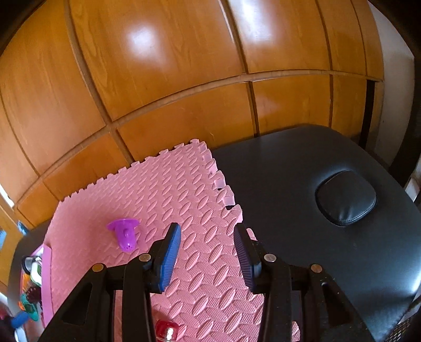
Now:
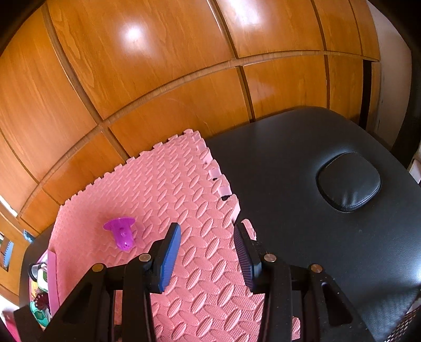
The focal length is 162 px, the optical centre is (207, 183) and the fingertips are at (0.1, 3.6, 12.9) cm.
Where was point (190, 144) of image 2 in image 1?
[196, 154]
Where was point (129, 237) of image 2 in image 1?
[132, 239]
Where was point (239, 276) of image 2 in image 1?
[240, 281]
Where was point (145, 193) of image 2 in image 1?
[149, 198]
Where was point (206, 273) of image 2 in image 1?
[209, 277]
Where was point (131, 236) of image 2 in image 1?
[134, 238]
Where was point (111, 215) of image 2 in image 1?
[113, 216]
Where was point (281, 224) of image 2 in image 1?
[280, 234]
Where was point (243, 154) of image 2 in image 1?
[247, 167]
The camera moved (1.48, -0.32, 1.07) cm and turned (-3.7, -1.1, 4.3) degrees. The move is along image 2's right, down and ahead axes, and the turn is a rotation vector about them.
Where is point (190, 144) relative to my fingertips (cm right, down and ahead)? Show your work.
Match in image 1: (196, 154)
Lens distortion: small
With the camera's turn undone = (196, 154) rotated by (3.7, 1.1, -4.3) degrees = (196, 144)
Shift in x = 196 - 190 = 6 px, too small to triangulate
Depth ~ 36.4 cm
Right of the camera ~ -3.9 cm
Down from the camera ~ -9.0 cm
Offset = (right, down, depth) - fingertips = (-3.9, -9.0, 36.4) - (0.1, 3.6, 12.9) = (-4.0, -12.6, 23.5) cm
Between the fingers? no
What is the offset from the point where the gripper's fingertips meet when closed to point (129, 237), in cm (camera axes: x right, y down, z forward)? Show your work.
Match in image 1: (132, 239)
Lens distortion: too large to triangulate
Depth ~ 21.7 cm
Right of the camera ~ -11.8 cm
Down from the camera ~ 8.1 cm
Offset = (right, down, depth) - fingertips = (-11.8, 8.1, 21.7) - (0.1, 3.6, 12.9) = (-11.9, 4.5, 8.8) cm
Between the fingers? no
